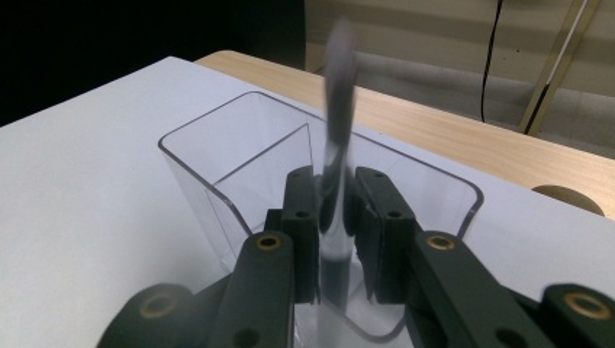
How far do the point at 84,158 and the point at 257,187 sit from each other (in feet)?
0.866

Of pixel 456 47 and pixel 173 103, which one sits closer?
pixel 173 103

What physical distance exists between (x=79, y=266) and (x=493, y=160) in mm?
350

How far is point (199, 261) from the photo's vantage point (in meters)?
0.214

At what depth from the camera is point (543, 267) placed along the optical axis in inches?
7.35

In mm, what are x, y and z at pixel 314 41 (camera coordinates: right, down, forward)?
(36, -663, 1580)

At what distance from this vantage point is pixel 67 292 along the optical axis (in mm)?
206

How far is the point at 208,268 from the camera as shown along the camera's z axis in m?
0.209

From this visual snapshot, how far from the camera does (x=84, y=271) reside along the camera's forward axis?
0.710ft

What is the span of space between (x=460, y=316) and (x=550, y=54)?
1.366m

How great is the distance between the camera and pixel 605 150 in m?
1.152

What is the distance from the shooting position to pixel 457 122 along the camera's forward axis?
1.113 feet

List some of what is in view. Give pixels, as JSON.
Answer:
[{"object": "clear plastic organizer box", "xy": [240, 145]}]

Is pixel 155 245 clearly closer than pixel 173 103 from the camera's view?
Yes

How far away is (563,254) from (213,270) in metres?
0.220

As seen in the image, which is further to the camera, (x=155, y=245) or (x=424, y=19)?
(x=424, y=19)

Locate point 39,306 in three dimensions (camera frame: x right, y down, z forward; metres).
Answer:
(-0.171, 0.085, 0.200)

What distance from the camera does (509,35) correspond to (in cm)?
109.3
